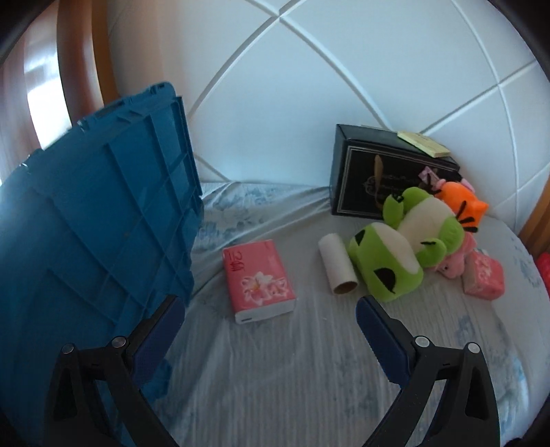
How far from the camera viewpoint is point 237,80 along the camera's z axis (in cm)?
39.0

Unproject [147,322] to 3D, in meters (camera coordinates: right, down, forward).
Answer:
(-0.057, 0.041, 0.081)

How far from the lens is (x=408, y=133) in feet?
1.20

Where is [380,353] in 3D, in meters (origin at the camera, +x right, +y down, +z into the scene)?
(0.051, 0.055, 0.078)

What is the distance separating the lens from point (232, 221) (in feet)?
1.54

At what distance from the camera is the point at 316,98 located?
39.8 centimetres

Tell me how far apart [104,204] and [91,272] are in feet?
0.16

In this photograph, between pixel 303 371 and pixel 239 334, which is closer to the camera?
pixel 303 371

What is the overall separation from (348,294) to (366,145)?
0.27 metres

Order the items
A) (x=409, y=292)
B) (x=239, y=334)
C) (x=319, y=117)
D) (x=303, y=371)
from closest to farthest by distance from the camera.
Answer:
(x=303, y=371)
(x=239, y=334)
(x=409, y=292)
(x=319, y=117)

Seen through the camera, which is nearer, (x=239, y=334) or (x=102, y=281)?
(x=102, y=281)

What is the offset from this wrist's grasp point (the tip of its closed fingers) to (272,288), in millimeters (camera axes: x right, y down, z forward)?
(2, 41, 163)

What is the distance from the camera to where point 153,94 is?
159mm

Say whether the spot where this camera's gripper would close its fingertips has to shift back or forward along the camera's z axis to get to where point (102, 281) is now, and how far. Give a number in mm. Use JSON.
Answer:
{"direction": "back", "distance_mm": 22}

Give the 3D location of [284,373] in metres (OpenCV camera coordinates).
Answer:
(0.018, 0.193, 0.250)

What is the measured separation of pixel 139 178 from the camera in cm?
15.1

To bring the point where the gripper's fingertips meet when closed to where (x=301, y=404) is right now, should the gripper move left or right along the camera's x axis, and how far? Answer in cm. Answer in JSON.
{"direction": "right", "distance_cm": 4.2}

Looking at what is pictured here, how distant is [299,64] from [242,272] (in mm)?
438

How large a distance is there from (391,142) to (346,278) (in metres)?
0.28

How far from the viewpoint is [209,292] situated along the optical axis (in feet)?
1.12

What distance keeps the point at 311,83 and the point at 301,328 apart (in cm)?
48.2

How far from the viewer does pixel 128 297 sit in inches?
5.26

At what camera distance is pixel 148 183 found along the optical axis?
6.50 inches

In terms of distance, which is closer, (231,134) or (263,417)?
(263,417)

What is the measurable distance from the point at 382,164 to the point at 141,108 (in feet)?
1.28

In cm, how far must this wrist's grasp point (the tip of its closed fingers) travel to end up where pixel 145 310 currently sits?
11.7

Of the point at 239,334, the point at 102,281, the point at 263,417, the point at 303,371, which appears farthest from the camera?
the point at 239,334
